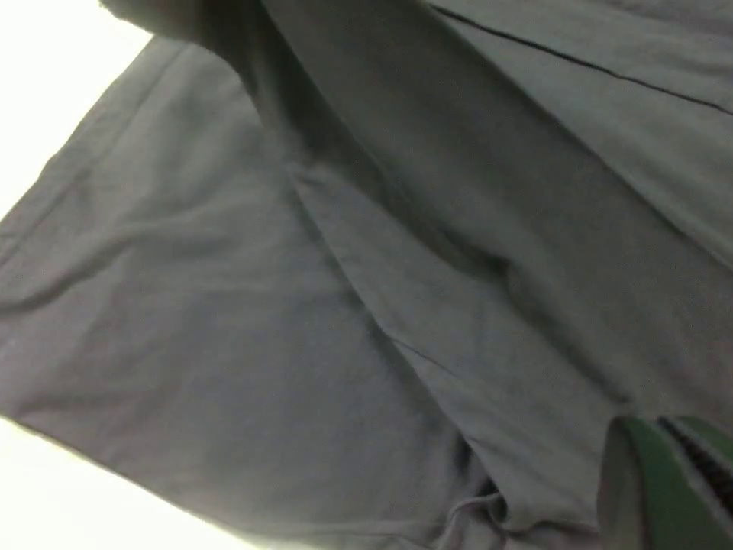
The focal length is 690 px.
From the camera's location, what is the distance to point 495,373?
376mm

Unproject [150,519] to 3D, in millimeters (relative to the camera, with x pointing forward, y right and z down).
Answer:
(358, -109, 125)

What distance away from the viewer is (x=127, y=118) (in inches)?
19.14

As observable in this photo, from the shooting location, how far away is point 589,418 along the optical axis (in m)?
0.36

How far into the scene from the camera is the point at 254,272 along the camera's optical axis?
420 millimetres

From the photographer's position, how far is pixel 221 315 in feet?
1.34

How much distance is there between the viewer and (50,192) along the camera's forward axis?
459 millimetres

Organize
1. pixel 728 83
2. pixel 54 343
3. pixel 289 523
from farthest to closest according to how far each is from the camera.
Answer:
pixel 728 83
pixel 54 343
pixel 289 523

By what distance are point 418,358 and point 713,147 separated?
0.24 meters

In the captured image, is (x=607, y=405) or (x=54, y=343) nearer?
(x=607, y=405)

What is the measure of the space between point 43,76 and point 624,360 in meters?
0.44

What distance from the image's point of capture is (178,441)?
0.38 m

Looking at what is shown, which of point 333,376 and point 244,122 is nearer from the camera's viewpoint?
point 333,376

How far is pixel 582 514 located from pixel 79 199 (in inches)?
13.96

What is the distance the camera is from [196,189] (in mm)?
452

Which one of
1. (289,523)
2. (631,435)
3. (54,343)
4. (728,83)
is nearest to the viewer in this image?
(631,435)

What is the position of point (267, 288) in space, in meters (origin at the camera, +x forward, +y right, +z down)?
(0.414, -0.058, 0.008)

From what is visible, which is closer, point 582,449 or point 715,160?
point 582,449

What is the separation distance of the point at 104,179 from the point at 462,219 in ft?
0.76

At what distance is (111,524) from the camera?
0.36 m

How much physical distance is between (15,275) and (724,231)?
0.43 metres

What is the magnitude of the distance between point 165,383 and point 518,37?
329mm

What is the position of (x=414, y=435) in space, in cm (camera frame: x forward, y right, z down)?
(36.5, 2.6, 8.5)
